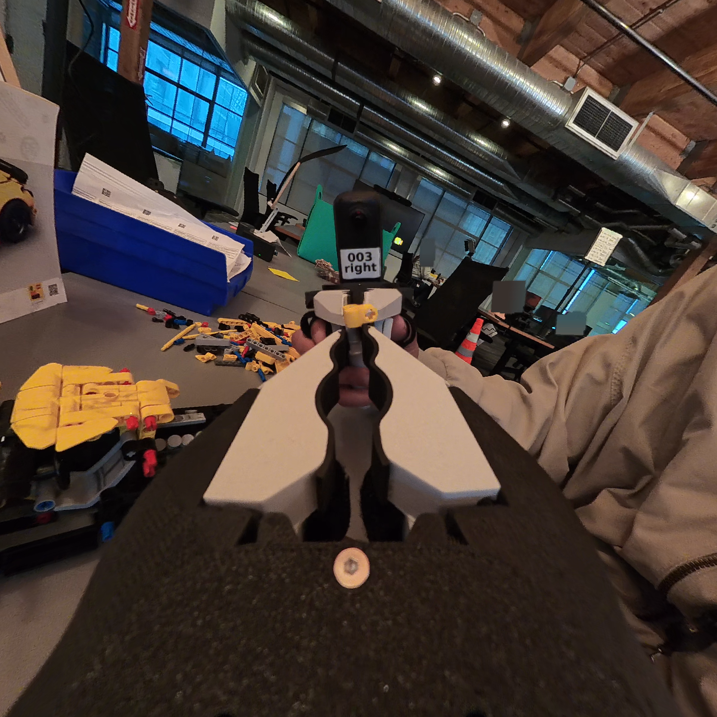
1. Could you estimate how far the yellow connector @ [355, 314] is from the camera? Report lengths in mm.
It's about 137 millimeters away.
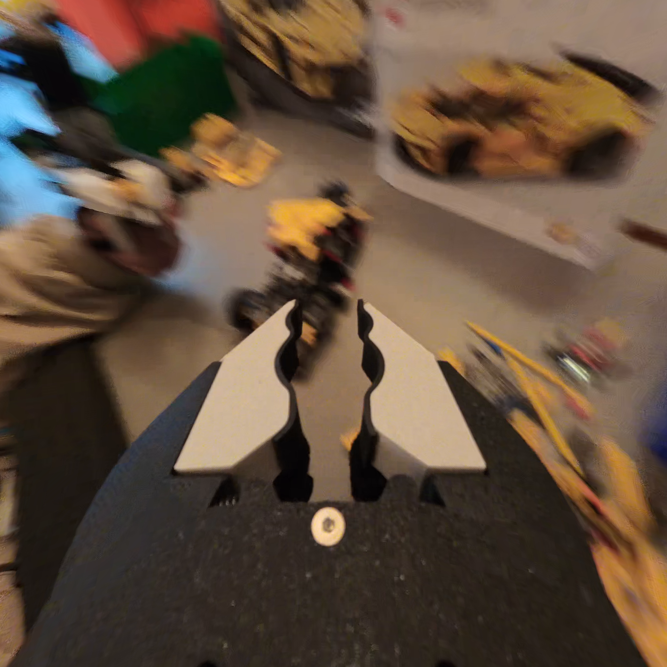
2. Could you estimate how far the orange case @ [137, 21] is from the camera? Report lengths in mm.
It's about 581 millimeters away.
